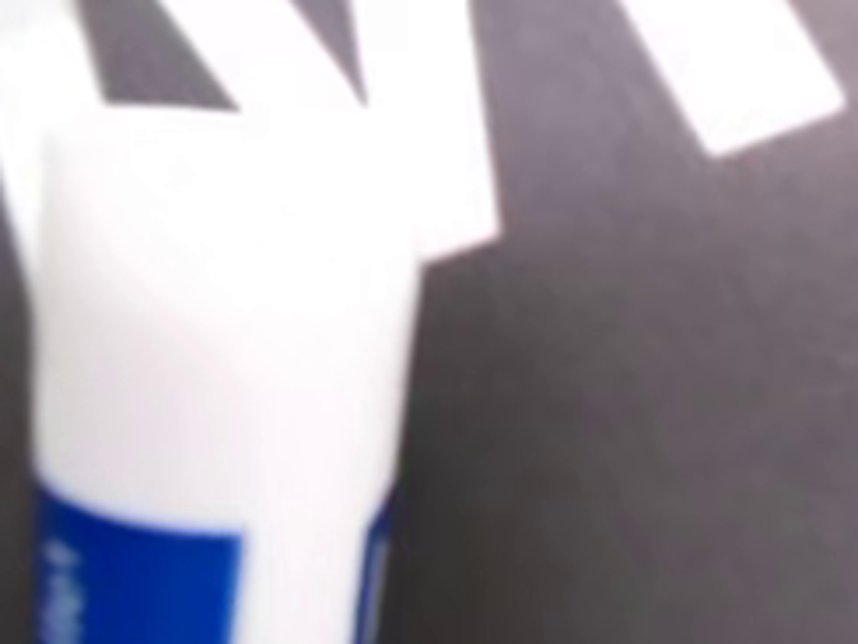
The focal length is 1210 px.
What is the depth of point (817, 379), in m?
0.074
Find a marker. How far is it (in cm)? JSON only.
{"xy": [232, 278], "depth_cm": 5.6}
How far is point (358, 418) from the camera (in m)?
0.061
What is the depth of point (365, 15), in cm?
6.9
